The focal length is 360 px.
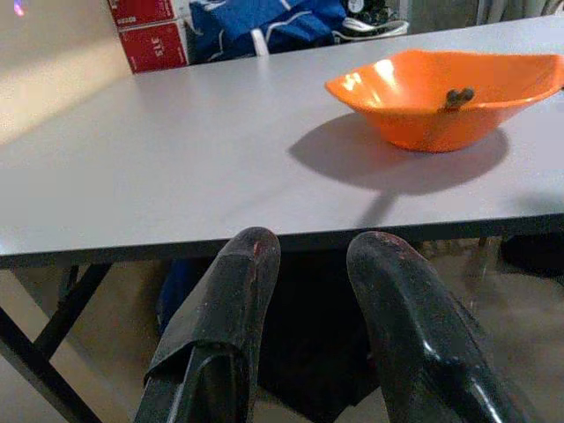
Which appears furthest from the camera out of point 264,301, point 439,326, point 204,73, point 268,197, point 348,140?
point 204,73

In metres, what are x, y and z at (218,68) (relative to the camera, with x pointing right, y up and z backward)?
(-0.150, 0.319, -0.798)

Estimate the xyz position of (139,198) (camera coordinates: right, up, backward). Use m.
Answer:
(-0.136, 0.010, -0.331)

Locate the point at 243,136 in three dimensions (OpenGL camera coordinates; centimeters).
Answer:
(-5.0, 8.7, -42.0)

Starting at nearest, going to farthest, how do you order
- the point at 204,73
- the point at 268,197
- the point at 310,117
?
the point at 268,197 < the point at 310,117 < the point at 204,73

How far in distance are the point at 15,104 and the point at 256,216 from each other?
55.5cm

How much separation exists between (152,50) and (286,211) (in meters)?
0.826

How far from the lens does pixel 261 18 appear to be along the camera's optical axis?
2.719 ft

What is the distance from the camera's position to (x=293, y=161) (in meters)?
0.348

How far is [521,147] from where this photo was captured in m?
0.312

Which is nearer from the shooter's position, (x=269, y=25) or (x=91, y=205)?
(x=91, y=205)

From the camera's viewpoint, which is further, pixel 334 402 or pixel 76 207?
pixel 334 402

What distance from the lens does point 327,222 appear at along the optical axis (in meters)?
0.261

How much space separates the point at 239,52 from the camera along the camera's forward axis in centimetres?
86.9

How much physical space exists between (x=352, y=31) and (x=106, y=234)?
832 mm

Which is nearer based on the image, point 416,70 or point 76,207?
point 76,207

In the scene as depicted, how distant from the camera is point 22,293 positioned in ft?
1.859

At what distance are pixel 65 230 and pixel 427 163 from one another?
0.321 meters

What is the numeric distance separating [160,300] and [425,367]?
926 millimetres

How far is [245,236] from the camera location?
90mm

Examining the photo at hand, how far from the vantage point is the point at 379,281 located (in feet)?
0.254

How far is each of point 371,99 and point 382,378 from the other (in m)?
0.353

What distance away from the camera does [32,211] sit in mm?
342
